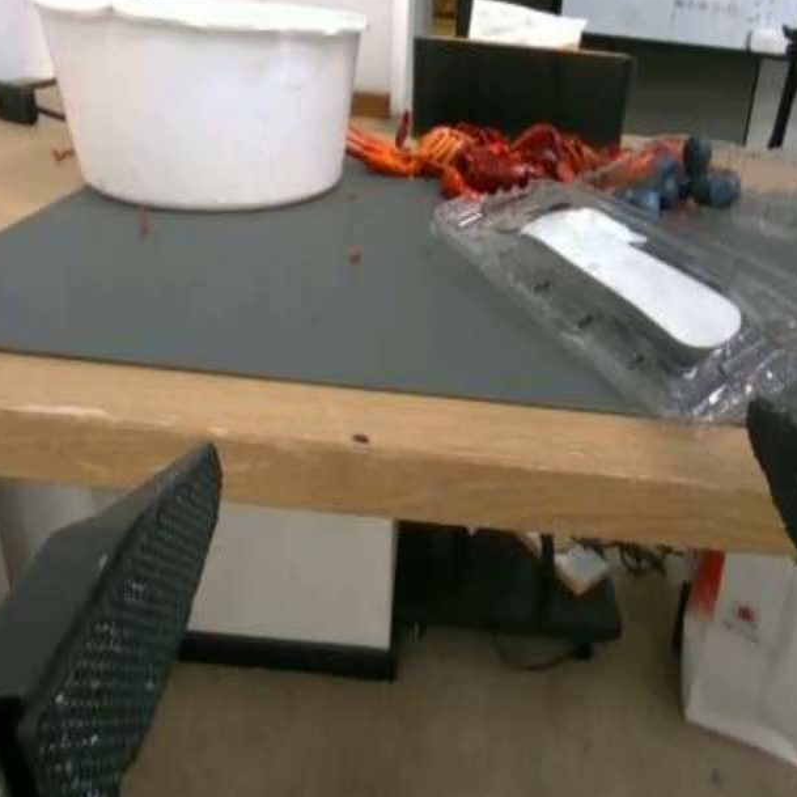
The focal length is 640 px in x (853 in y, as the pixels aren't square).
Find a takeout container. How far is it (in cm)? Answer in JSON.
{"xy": [206, 104], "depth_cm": 37.9}
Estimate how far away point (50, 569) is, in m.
0.080
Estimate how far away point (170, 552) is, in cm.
9.4
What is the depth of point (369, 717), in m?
1.093
